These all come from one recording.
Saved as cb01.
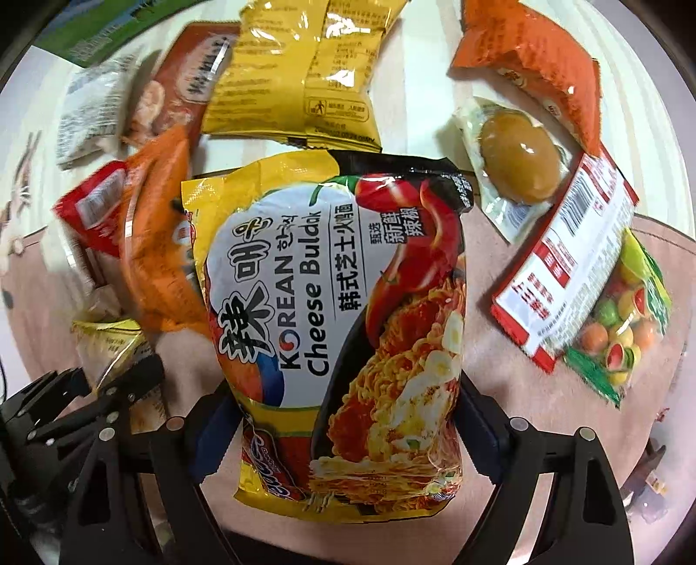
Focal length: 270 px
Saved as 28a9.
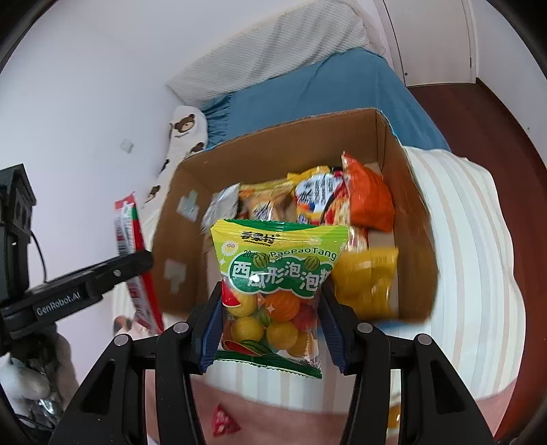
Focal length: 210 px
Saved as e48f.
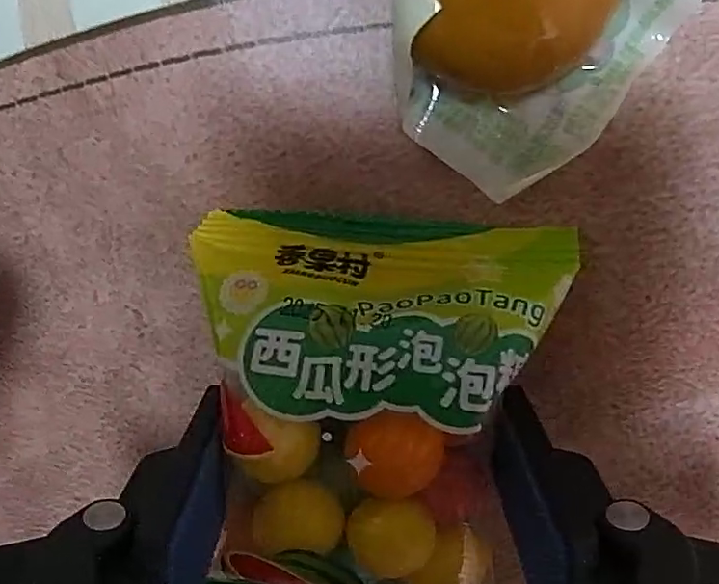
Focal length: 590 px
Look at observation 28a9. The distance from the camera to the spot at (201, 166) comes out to 0.33 m.
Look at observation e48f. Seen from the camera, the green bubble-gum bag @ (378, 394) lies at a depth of 0.10 m.
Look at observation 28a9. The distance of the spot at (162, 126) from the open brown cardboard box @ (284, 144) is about 1.39 m.
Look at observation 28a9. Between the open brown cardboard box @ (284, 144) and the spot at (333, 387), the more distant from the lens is the open brown cardboard box @ (284, 144).
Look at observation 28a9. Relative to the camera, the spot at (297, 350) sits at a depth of 0.10 m.
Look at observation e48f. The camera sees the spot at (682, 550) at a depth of 0.07 m.
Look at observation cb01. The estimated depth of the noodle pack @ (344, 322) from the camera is 0.07 m.
